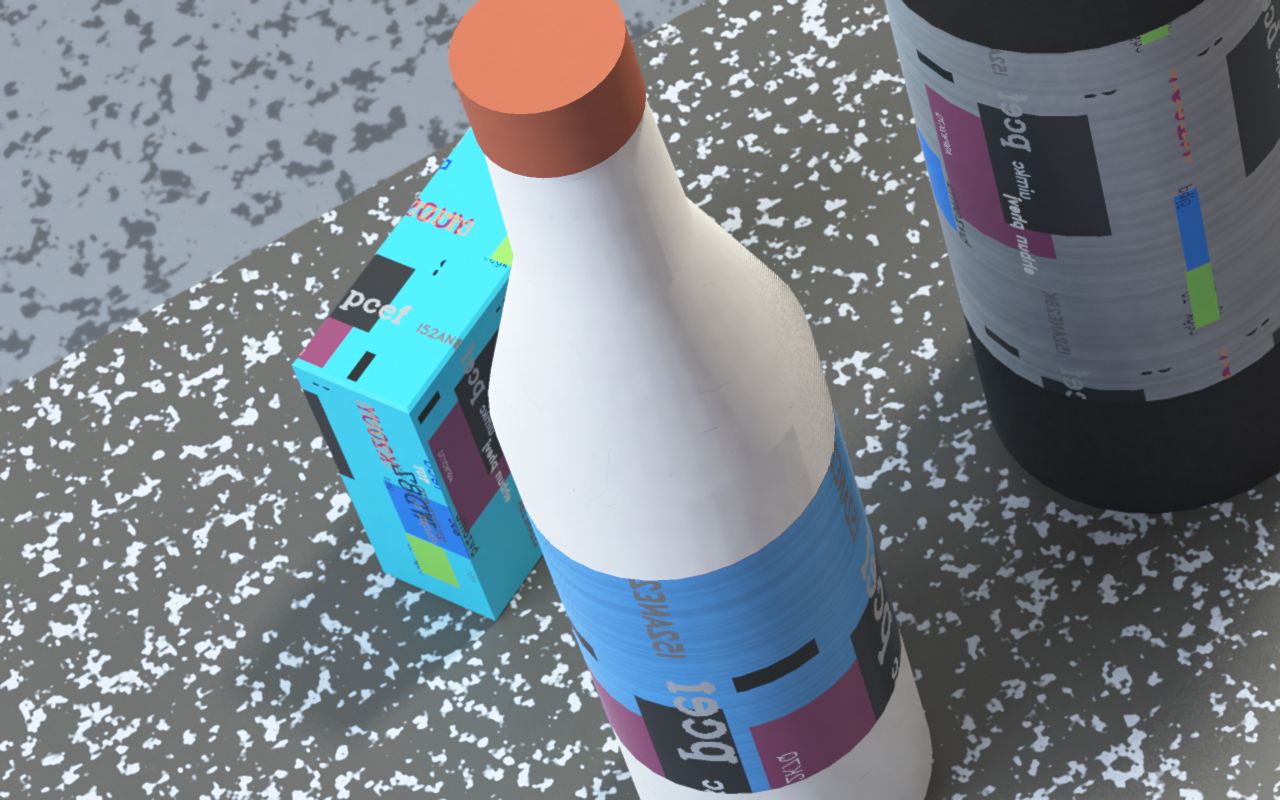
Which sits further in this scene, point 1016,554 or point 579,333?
point 1016,554

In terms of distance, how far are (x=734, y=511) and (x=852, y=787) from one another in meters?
0.101

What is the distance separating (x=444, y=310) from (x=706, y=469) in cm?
13.2

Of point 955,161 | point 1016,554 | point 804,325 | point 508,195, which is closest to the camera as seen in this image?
point 508,195

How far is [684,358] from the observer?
828 mm

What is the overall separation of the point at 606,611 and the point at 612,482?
44mm

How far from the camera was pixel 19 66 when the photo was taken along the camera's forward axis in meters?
2.388

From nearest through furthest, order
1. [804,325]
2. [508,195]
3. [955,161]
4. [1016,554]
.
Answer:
[508,195], [804,325], [955,161], [1016,554]

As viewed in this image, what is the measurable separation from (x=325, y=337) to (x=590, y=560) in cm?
11.8

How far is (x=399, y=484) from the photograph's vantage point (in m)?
0.975

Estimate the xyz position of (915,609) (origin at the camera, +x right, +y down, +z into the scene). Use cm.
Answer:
(5.7, 4.3, 98.5)

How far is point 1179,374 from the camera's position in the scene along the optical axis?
0.948 metres

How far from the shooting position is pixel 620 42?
783 millimetres

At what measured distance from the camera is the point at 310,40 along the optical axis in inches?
92.81

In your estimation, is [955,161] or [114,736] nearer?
[955,161]

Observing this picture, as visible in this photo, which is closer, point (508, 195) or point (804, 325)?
point (508, 195)

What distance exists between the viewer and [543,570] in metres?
1.010

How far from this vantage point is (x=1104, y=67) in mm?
872

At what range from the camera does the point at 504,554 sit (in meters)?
0.998

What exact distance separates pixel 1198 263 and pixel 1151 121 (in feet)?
0.153

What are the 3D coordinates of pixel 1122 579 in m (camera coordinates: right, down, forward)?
(0.099, 0.037, 0.979)

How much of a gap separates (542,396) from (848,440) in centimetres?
18.7

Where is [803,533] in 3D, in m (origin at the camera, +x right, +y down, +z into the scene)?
(0.030, 0.024, 0.867)
